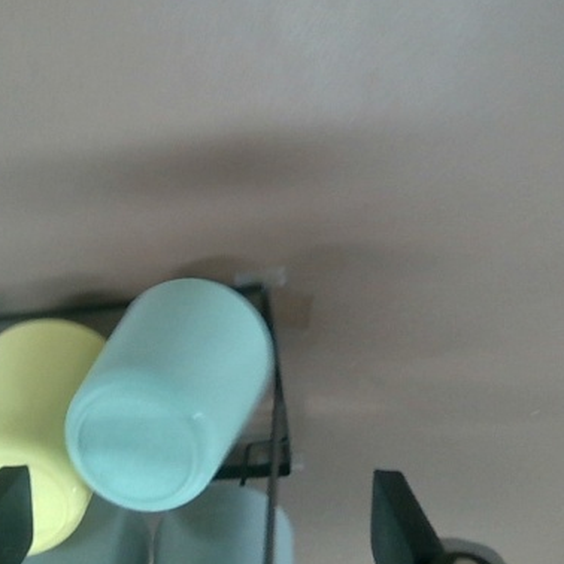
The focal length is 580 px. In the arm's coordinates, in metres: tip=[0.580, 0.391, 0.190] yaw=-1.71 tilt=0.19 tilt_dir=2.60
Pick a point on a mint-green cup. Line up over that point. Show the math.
Mint-green cup: at (167, 393)
Spot straight below the gripper: (227, 385)
Gap right in the image ≈ -0.018 m
Gap up in the image ≈ 0.007 m
Image right, in the arm's axes = (cos(yaw), sin(yaw)) = (cos(-1.71), sin(-1.71)) = (-0.139, -0.990)
Image up, in the arm's axes = (-sin(yaw), cos(yaw)) = (0.990, -0.139)
Move = gap right × image right + gap up × image up = -0.018 × (-0.139, -0.990) + 0.007 × (0.990, -0.139) = (0.009, 0.017) m
New position = tip + move = (0.580, 0.391) + (0.009, 0.017) = (0.589, 0.408) m
Length of the move = √(0.009² + 0.017²) = 0.019 m
Lined up to begin with (within 0.02 m)? 0.019 < 0.02, so yes
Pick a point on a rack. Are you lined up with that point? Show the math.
Rack: at (279, 420)
Spot straight below the gripper: (227, 385)
Gap right in the image ≈ 0.020 m
Gap up in the image ≈ -0.087 m
Image right, in the arm's axes = (cos(yaw), sin(yaw)) = (cos(-1.71), sin(-1.71)) = (-0.139, -0.990)
Image up, in the arm's axes = (-sin(yaw), cos(yaw)) = (0.990, -0.139)
Move = gap right × image right + gap up × image up = 0.020 × (-0.139, -0.990) + (-0.087) × (0.990, -0.139) = (-0.089, -0.008) m
New position = tip + move = (0.580, 0.391) + (-0.089, -0.008) = (0.491, 0.383) m
Length of the move = √((-0.089)² + (-0.008)²) = 0.089 m
Lined up (within 0.02 m)? 0.089 ≥ 0.02, so no
